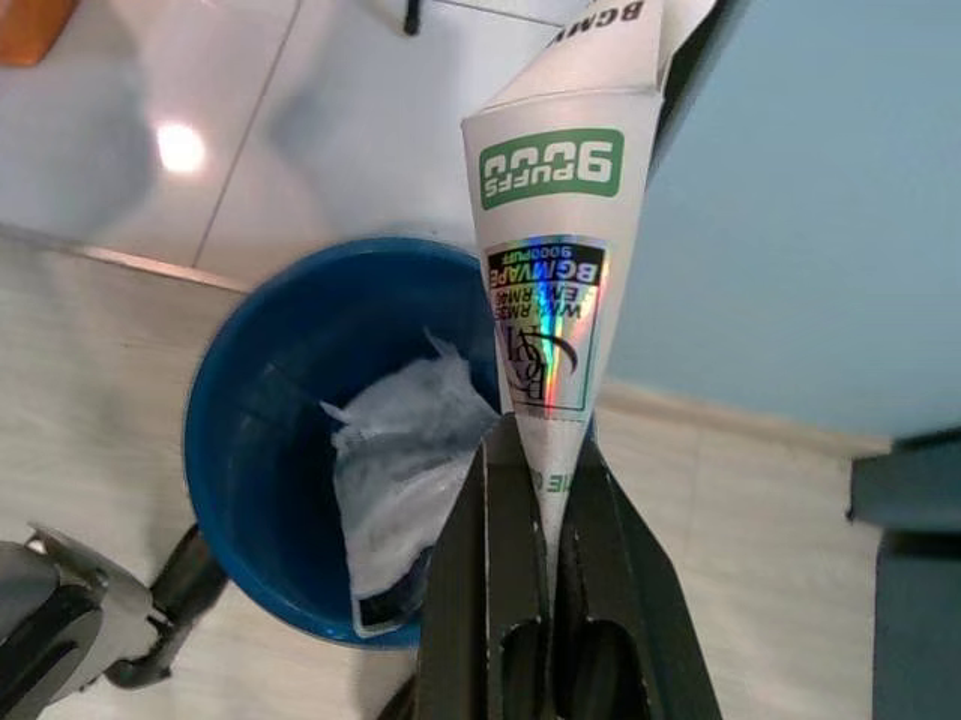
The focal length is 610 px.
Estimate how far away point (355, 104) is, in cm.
85.9
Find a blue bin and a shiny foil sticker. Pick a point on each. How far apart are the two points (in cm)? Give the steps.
Blue bin: at (262, 428), depth ~ 52.2 cm
Shiny foil sticker: at (545, 281), depth ~ 7.2 cm
Offset in the image plane ~ 21.0 cm
Depth offset = 52.2 - 7.2 = 45.0 cm
Total distance = sqrt(offset in the image plane**2 + depth offset**2) = sqrt(21.0**2 + 45.0**2) = 49.7 cm
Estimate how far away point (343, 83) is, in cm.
86.7
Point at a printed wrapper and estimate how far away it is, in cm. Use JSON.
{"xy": [559, 146], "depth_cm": 7.1}
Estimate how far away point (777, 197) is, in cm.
31.8
